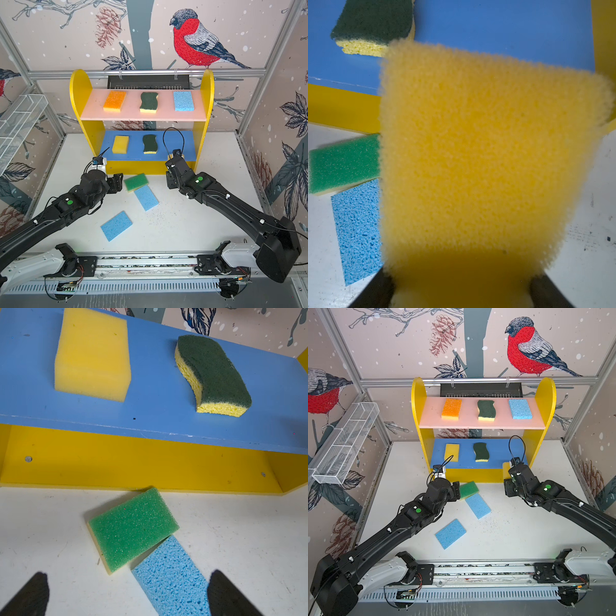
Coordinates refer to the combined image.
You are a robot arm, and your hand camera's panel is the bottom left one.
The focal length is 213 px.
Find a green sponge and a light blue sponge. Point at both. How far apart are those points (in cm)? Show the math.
Green sponge: pixel (134, 526), depth: about 29.2 cm
Light blue sponge: pixel (176, 595), depth: about 27.0 cm
Offset in the image plane: about 9.2 cm
Depth offset = 29.2 - 27.0 = 2.2 cm
Total distance = sqrt(offset in the image plane^2 + depth offset^2) = sqrt(9.2^2 + 2.2^2) = 9.5 cm
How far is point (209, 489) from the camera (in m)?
0.367
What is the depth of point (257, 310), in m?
0.506
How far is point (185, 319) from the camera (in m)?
0.504
